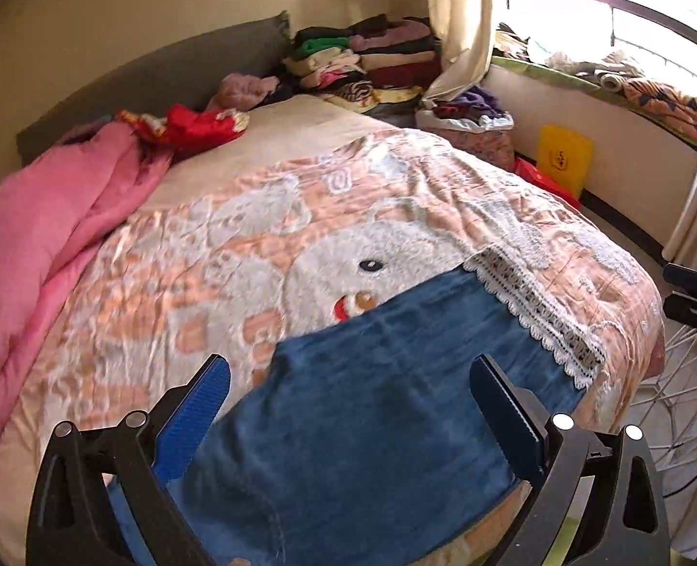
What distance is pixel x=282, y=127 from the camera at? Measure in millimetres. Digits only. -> 959
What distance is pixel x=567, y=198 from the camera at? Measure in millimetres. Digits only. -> 1138
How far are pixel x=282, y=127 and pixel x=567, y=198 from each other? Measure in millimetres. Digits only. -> 1343
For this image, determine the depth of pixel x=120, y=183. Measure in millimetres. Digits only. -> 639
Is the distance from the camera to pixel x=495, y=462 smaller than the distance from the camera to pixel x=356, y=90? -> Yes
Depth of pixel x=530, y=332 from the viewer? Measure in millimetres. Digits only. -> 267
